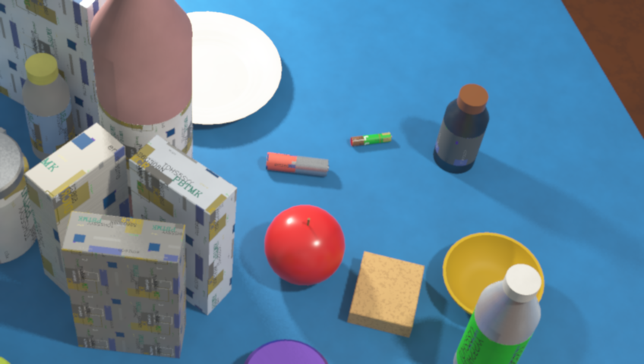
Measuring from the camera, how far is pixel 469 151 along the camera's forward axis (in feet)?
3.804

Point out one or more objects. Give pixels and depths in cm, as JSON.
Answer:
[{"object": "bottle", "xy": [47, 106], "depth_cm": 107.6}]

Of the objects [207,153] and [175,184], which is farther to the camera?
[207,153]

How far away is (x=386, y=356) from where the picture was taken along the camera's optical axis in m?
1.054

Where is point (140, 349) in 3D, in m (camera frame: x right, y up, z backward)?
(-0.169, -0.156, -1.023)

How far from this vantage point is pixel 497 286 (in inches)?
37.47

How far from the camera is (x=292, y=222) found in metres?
1.048

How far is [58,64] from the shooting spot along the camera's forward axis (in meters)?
1.090

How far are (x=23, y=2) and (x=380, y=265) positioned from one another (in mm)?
426

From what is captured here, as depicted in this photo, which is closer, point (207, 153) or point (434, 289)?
point (434, 289)

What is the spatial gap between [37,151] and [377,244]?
0.364 m

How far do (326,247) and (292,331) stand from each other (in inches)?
3.52

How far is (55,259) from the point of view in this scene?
1018mm

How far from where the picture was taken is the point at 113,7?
916 millimetres

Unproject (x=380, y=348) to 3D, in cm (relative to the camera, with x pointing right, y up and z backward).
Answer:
(5.7, -16.0, -105.9)

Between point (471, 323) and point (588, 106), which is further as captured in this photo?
point (588, 106)

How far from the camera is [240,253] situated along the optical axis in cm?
110.5

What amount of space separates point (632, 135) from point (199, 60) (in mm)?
498
